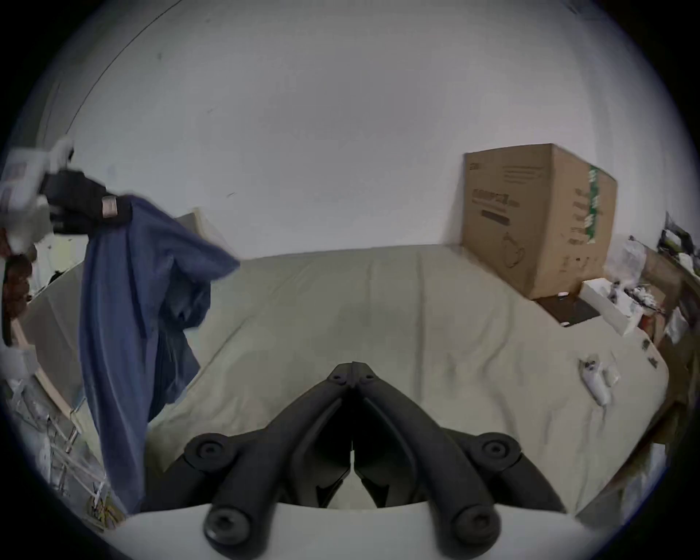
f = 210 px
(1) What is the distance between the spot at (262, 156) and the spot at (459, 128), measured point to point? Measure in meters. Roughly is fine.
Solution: 1.01 m
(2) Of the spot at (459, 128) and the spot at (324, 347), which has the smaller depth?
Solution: the spot at (324, 347)
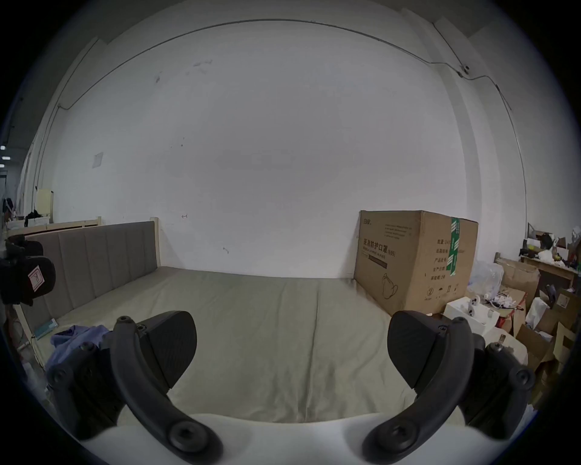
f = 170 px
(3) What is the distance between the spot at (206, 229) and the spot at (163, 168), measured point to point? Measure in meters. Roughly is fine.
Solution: 0.61 m
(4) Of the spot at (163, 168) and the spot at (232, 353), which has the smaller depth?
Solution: the spot at (232, 353)
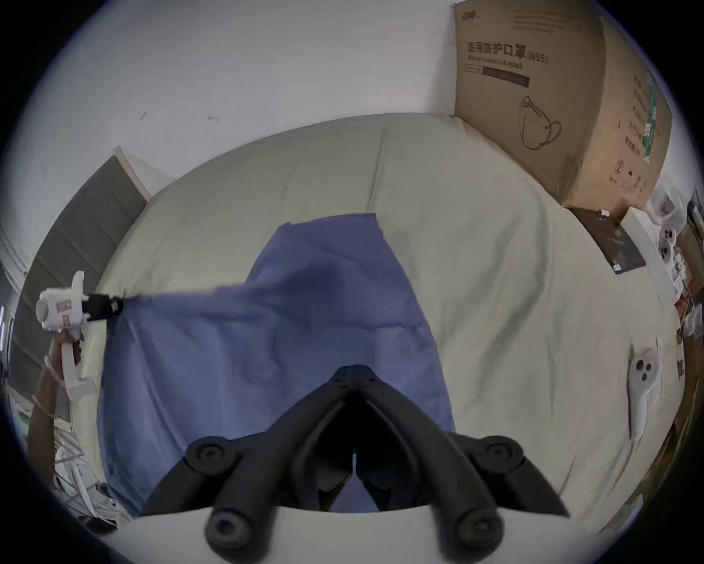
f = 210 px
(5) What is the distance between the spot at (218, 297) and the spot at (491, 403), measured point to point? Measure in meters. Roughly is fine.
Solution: 0.31 m
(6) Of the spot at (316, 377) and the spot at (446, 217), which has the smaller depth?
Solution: the spot at (316, 377)
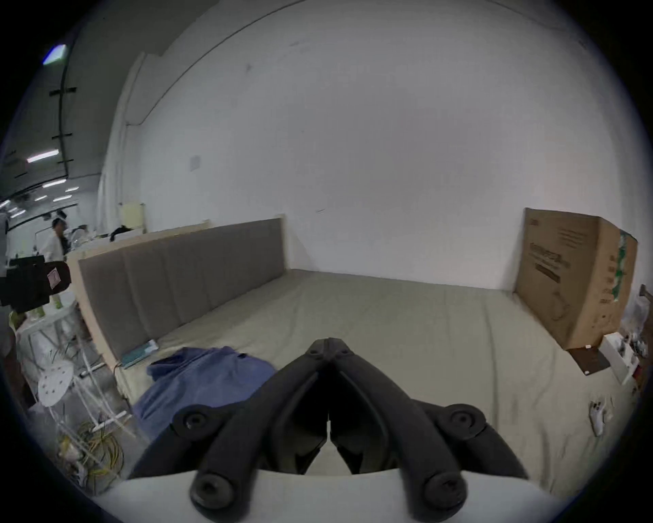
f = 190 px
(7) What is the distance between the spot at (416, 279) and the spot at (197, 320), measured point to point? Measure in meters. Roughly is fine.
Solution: 1.12 m
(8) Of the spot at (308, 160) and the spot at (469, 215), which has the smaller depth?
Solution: the spot at (469, 215)
